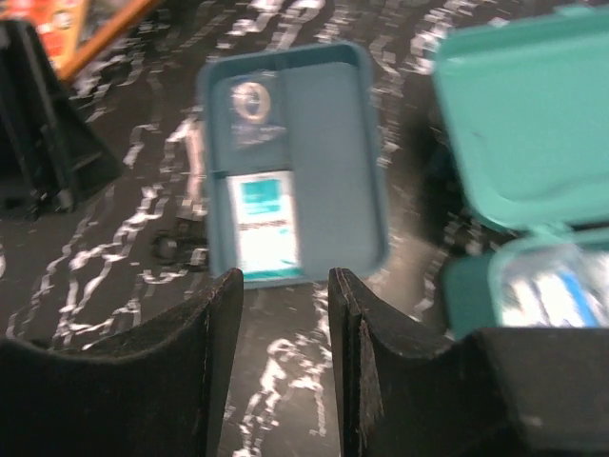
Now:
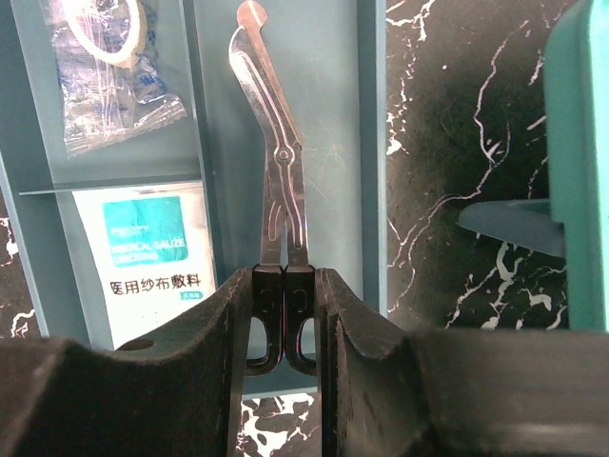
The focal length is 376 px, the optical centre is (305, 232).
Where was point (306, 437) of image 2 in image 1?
hidden
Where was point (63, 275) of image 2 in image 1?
[221, 220]
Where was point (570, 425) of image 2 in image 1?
on the gripper
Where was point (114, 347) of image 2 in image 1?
[242, 263]
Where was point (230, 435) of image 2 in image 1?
on the gripper
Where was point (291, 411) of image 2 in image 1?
hidden
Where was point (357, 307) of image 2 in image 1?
on the gripper
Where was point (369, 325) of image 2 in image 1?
on the gripper
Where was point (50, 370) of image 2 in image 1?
on the gripper
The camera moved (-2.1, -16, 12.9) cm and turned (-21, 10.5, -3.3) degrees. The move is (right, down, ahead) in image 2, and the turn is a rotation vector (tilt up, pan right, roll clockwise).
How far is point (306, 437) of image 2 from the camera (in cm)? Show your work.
In image 1: hidden, so can't triangulate
Depth by eye ≈ 22.4 cm
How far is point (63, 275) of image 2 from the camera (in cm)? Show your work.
In image 1: (221, 220)
Lens distortion: small
With the camera's turn undone = (221, 220) rotated by (21, -10.5, 3.3) degrees = (138, 60)
Disparity in y = 60 - 275 = -215 px
Pixels from centre = 60 - 232 = -172 px
Depth = (focal length * move down - pixels from centre * move ahead) / disparity = (376 * (-16) - (-172) * 12.9) / (-215) = (-6016 - (-2218.8)) / (-215) = -3797.2 / (-215) = 17.7 cm
